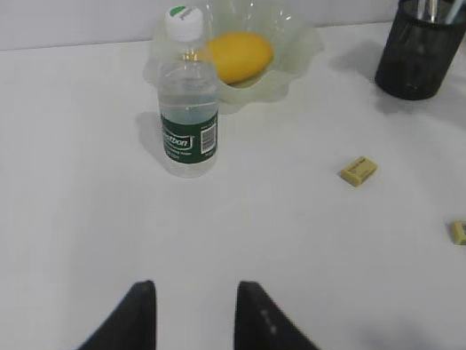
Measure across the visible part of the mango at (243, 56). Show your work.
Actual size ≈ 6.2 cm
Opposite edges: (231, 32), (252, 75)
Size in pixels = sqrt((252 - 231)^2 + (75 - 32)^2) = 48 px
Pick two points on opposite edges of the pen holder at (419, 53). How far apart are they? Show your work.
Actual size ≈ 7.6 cm
Opposite edges: (389, 34), (454, 55)
Size in pixels = sqrt((454 - 389)^2 + (55 - 34)^2) = 68 px
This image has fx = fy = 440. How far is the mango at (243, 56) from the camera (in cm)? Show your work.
Depth = focal length * actual size / size in pixels = 440 * 6.2 / 48 = 56.8 cm
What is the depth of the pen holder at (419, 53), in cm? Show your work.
Depth = focal length * actual size / size in pixels = 440 * 7.6 / 68 = 49.2 cm
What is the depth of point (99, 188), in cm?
46.1
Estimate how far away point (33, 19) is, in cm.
62.3
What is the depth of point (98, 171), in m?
0.478
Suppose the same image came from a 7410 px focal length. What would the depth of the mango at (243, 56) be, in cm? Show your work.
Depth = focal length * actual size / size in pixels = 7410 * 6.2 / 48 = 957.1 cm
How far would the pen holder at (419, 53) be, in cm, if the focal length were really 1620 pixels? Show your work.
Depth = focal length * actual size / size in pixels = 1620 * 7.6 / 68 = 181.1 cm
